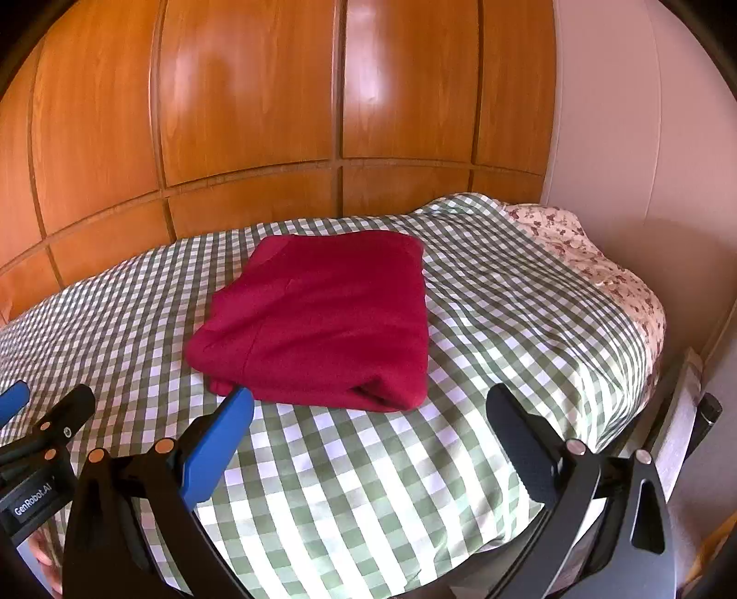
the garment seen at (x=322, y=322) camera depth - 9.3 inches
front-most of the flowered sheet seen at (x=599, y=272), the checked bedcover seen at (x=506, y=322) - the checked bedcover
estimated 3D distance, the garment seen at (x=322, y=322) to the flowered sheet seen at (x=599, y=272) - 25.0 inches
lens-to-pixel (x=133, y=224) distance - 17.4 inches
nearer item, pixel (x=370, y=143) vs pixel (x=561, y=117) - pixel (x=370, y=143)
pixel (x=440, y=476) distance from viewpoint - 7.2 inches
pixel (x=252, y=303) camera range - 9.9 inches
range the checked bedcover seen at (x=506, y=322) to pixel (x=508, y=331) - 0.8 inches
